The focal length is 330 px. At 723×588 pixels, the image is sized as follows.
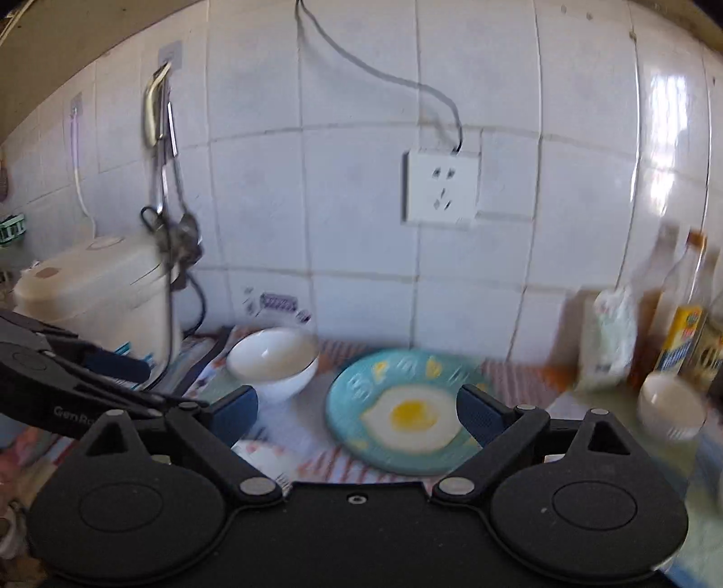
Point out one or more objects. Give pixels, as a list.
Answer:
- small white bowl (671, 403)

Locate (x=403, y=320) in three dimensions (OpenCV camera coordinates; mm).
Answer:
(68, 10, 483)

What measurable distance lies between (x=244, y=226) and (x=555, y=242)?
437 millimetres

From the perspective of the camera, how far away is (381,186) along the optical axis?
401mm

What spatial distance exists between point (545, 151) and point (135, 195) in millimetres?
646

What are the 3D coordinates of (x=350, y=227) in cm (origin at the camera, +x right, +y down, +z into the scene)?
(-0.7, -11.4, 43.6)

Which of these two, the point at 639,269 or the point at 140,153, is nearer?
the point at 639,269

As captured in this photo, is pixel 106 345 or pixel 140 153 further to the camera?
pixel 140 153

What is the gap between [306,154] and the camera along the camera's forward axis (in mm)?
401

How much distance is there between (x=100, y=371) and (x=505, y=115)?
1.515ft

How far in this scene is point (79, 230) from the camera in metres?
0.549

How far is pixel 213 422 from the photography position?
0.093 m

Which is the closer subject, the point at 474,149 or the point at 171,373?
the point at 474,149

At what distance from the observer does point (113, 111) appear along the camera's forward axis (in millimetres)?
414

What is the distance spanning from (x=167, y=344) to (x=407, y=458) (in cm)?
37.7

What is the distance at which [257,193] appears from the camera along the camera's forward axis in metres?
0.442

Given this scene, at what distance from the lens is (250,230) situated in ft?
1.550

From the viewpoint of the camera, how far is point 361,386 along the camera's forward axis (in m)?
0.414
